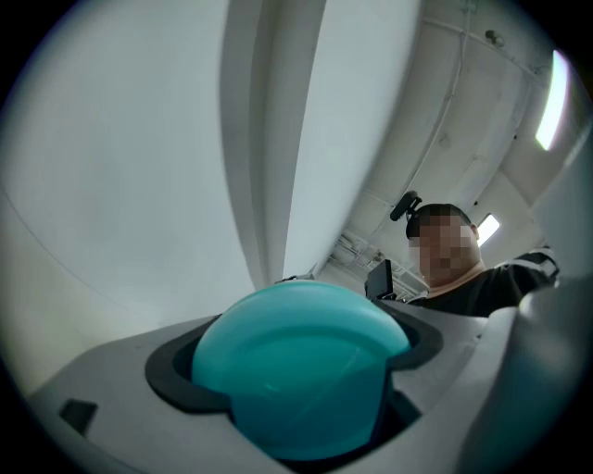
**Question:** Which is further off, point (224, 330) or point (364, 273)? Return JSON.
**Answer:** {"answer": "point (364, 273)"}

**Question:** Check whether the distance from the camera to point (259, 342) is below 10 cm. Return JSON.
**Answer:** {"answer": true}

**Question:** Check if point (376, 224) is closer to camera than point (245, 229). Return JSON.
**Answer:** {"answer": false}

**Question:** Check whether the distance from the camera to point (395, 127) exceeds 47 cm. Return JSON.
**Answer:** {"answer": true}

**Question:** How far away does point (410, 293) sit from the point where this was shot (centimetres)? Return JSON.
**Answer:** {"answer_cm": 220.2}

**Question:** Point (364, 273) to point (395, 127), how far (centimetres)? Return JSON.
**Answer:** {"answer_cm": 249.8}

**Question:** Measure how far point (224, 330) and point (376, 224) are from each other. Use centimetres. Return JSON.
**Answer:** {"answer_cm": 225.2}

